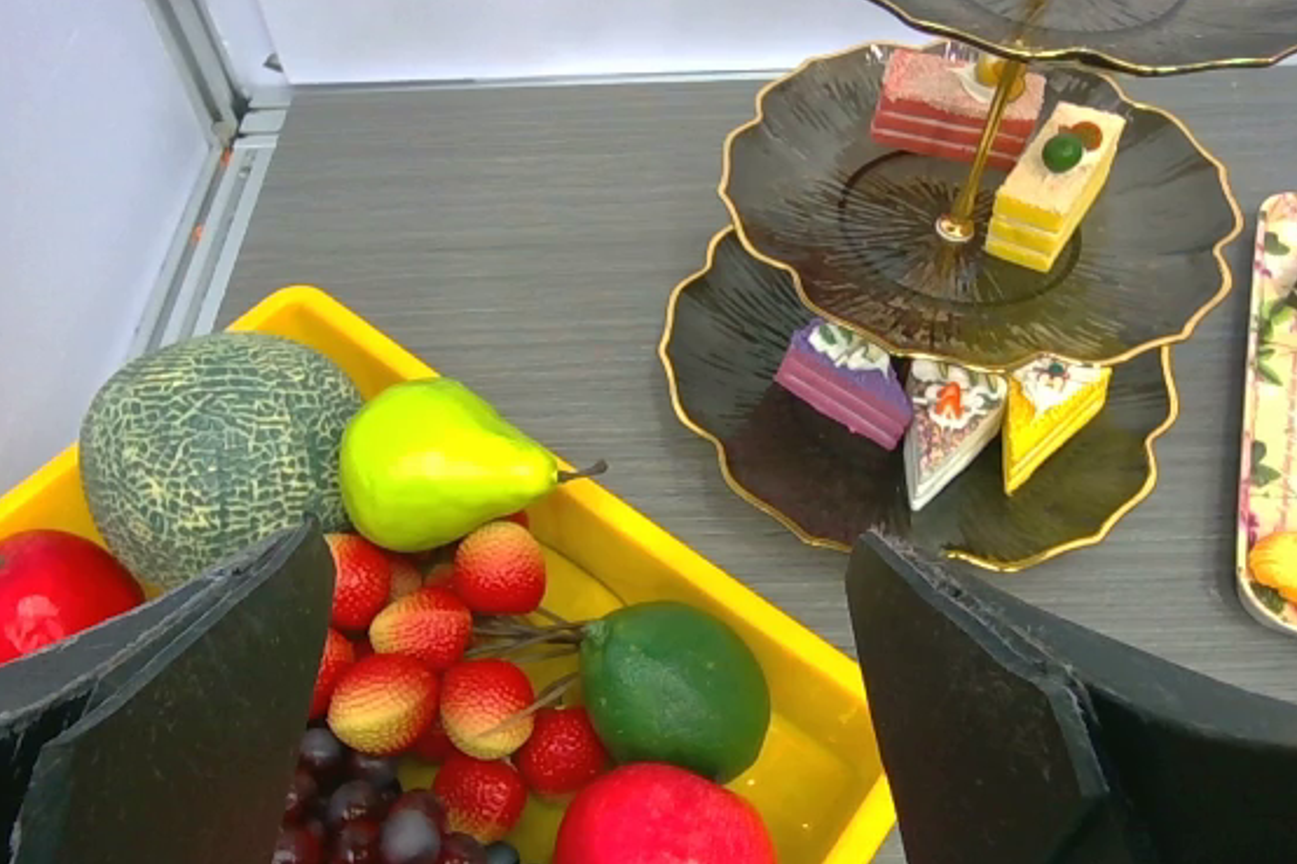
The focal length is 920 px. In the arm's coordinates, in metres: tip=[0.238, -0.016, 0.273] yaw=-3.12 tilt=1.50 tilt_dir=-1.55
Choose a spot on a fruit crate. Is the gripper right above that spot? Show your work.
Fruit crate: pixel (818, 790)
Spot straight below the gripper: (628, 829)
Gap right in the picture ≈ 0.076 m
Gap up in the picture ≈ 0.030 m
Picture right, in the arm's axes = (cos(yaw), sin(yaw)) = (cos(-3.12), sin(-3.12)) = (-1.000, -0.022)
Picture up, in the arm's axes = (-sin(yaw), cos(yaw)) = (0.022, -1.000)
Move = gap right × picture right + gap up × picture up = 0.076 × (-1.000, -0.022) + 0.030 × (0.022, -1.000) = (-0.075, -0.032) m
Goal = tip + move = (0.238, -0.016) + (-0.075, -0.032) = (0.163, -0.048) m
Length of the move = √((-0.075)² + (-0.032)²) = 0.082 m
Lined up (within 0.02 m)? 0.082 ≥ 0.02, so no
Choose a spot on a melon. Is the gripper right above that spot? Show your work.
Melon: pixel (209, 443)
Spot straight below the gripper: (628, 829)
Gap right in the picture ≈ -0.155 m
Gap up in the picture ≈ 0.132 m
Picture right, in the arm's axes = (cos(yaw), sin(yaw)) = (cos(-3.12), sin(-3.12)) = (-1.000, -0.022)
Picture up, in the arm's axes = (-sin(yaw), cos(yaw)) = (0.022, -1.000)
Move = gap right × picture right + gap up × picture up = -0.155 × (-1.000, -0.022) + 0.132 × (0.022, -1.000) = (0.158, -0.129) m
Goal = tip + move = (0.238, -0.016) + (0.158, -0.129) = (0.396, -0.145) m
Length of the move = √(0.158² + (-0.129)²) = 0.204 m
Lined up (within 0.02 m)? 0.204 ≥ 0.02, so no
